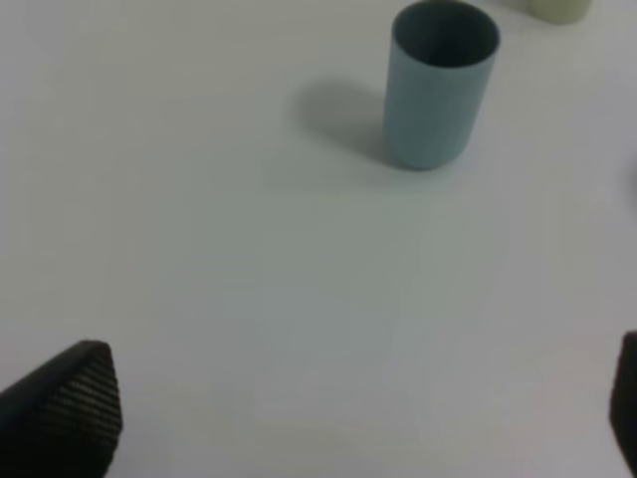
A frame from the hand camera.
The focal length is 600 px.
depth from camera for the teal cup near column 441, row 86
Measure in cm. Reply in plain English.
The distance from the camera to the teal cup near column 441, row 86 is 36.3 centimeters.
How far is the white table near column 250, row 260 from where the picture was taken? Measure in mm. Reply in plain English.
Looking through the camera, the white table near column 250, row 260 is about 375 millimeters away.
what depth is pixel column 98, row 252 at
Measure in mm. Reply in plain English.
The depth of pixel column 98, row 252 is 379 millimeters.
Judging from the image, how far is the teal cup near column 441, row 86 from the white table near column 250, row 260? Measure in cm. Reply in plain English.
From the teal cup near column 441, row 86 to the white table near column 250, row 260 it is 15.7 centimeters.
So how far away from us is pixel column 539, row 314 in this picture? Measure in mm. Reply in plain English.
The z-distance from the camera to pixel column 539, row 314 is 352 millimeters.
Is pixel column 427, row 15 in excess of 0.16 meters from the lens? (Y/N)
Y
